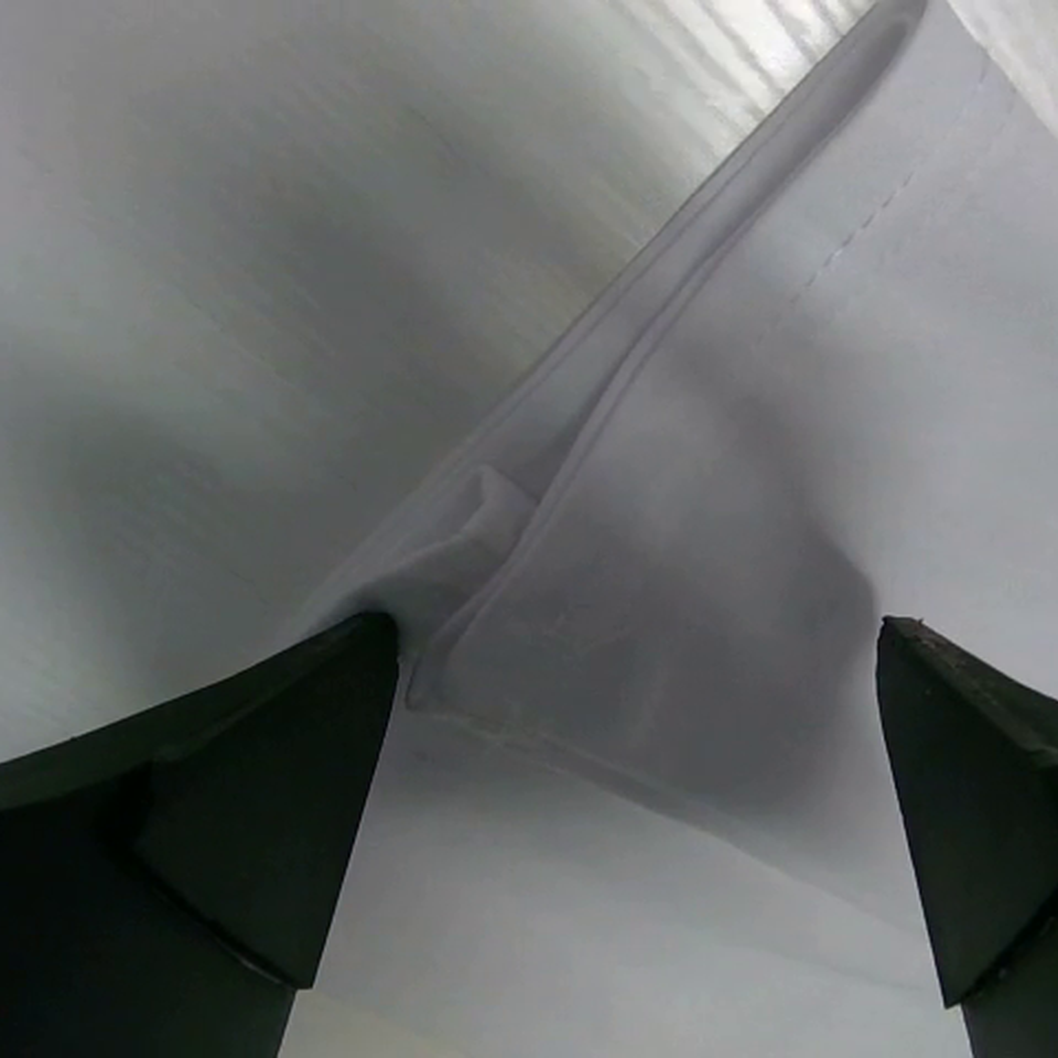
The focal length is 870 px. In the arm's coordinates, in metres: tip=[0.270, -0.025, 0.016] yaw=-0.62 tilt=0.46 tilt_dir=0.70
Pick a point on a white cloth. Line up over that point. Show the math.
White cloth: pixel (895, 380)
Going straight down, the gripper lands at: (629, 625)
Gap right in the picture ≈ 0.042 m
Gap up in the picture ≈ 0.042 m
Picture right, in the arm's axes = (cos(yaw), sin(yaw)) = (cos(-0.62), sin(-0.62)) = (0.814, -0.581)
Picture up, in the arm's axes = (-sin(yaw), cos(yaw)) = (0.581, 0.814)
Move = gap right × picture right + gap up × picture up = 0.042 × (0.814, -0.581) + 0.042 × (0.581, 0.814) = (0.059, 0.010) m
Goal = tip + move = (0.270, -0.025) + (0.059, 0.010) = (0.329, -0.015) m
Length of the move = √(0.059² + 0.010²) = 0.060 m
Lined up already (within 0.02 m)? 0.060 ≥ 0.02, so no
